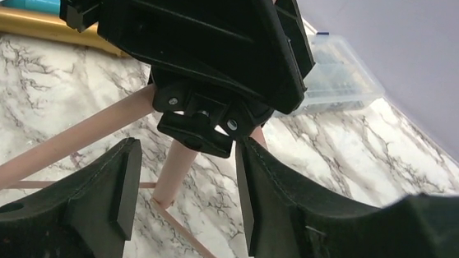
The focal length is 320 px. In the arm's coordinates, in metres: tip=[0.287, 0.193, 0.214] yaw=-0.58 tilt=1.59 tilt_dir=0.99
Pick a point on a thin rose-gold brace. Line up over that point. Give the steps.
Thin rose-gold brace: at (206, 252)
Spot straight below the gripper: (187, 145)
Gap right in the image: about 0.068 m
Gap up in the image: about 0.012 m (as if seen from straight overhead; perspective puts the point's pixel below the landing spot)
Image right, in the arm's axes = (cos(yaw), sin(yaw)) = (cos(-0.58), sin(-0.58)) = (0.836, -0.548)
Image up, in the arm's axes = (-sin(yaw), cos(yaw)) = (0.548, 0.836)
Move = gap right * image right + gap up * image up = 0.068 * (0.836, -0.548) + 0.012 * (0.548, 0.836) = (0.063, -0.027) m
New position = tip + move = (0.287, 0.193) + (0.063, -0.027) = (0.350, 0.166) m
Distance to move = sqrt(0.063^2 + (-0.027)^2) = 0.069 m
Lined up before moving (within 0.02 m)? 0.069 >= 0.02, so no
